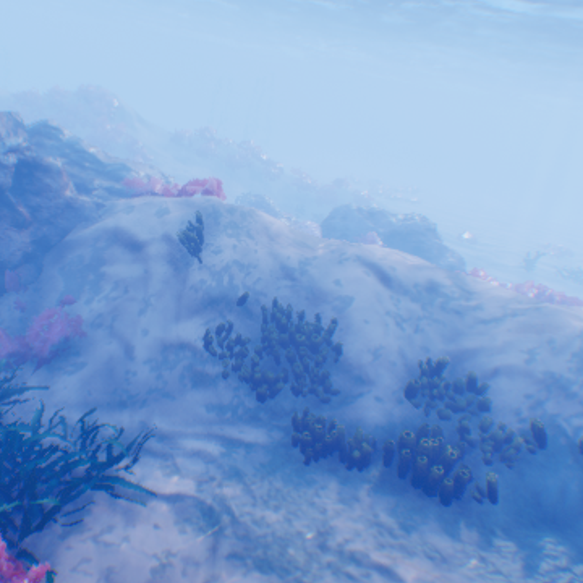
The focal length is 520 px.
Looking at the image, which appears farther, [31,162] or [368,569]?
[31,162]

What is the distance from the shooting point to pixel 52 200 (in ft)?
39.0

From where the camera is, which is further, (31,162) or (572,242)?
(572,242)

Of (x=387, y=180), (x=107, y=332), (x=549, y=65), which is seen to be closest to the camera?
(x=107, y=332)

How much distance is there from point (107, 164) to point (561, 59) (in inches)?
1443

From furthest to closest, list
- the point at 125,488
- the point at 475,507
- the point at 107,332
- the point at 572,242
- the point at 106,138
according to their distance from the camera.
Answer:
the point at 572,242 → the point at 106,138 → the point at 107,332 → the point at 475,507 → the point at 125,488

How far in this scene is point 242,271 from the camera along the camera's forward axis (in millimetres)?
11427

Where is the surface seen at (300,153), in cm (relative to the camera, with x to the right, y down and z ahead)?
(73, -1850, 6795)

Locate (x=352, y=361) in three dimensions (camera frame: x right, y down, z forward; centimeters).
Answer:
(109, 134, 1080)

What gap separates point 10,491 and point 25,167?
7514 millimetres

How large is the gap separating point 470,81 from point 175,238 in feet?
208

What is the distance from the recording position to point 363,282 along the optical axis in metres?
11.7

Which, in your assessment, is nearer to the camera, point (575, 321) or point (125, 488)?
point (125, 488)

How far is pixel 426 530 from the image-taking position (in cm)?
798

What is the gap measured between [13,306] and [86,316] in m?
1.72

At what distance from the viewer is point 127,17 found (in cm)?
6676

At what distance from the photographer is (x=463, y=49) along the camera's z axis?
42.3 metres

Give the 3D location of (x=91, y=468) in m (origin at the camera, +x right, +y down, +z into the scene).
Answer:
(-3.10, 2.68, 7.80)

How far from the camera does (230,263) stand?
11378mm

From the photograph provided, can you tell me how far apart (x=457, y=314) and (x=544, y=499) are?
3.87 meters

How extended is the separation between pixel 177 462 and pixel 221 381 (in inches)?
81.2

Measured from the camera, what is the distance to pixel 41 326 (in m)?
10.0

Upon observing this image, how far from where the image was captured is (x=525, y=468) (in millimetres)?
9184
